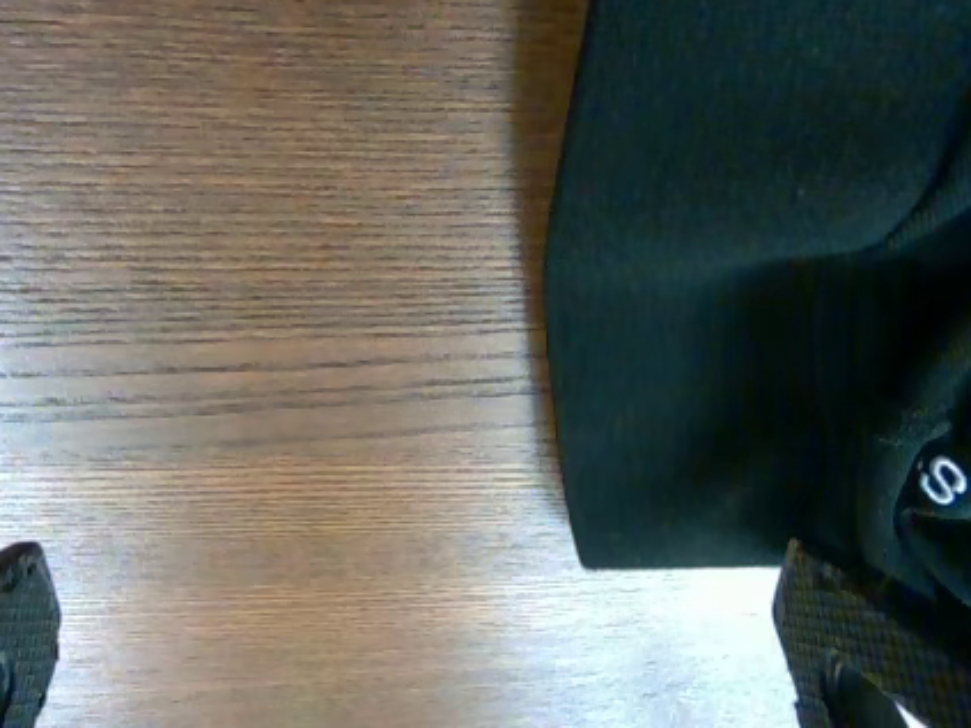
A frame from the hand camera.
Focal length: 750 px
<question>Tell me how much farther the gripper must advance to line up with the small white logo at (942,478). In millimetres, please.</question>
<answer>40 mm</answer>
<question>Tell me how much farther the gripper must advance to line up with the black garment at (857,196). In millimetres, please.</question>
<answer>50 mm</answer>
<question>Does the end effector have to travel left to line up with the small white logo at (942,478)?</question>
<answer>Nope</answer>
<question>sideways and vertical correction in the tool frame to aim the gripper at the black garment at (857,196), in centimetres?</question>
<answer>7.4 cm right, then 3.6 cm up</answer>
